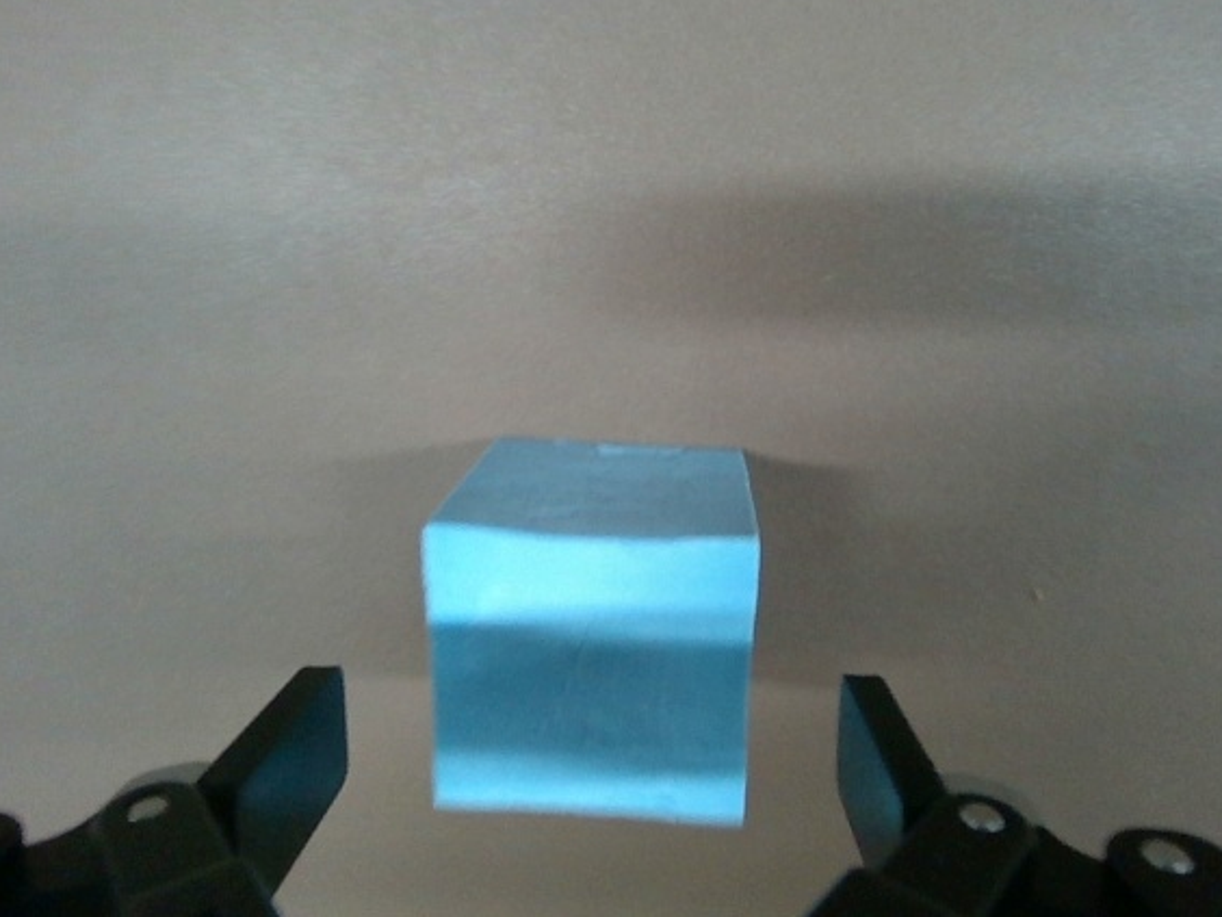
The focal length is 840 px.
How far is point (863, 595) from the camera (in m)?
0.21
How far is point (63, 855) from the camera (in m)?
0.10
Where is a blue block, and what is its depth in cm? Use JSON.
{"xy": [594, 625], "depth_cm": 14.6}
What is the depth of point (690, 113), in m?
0.19
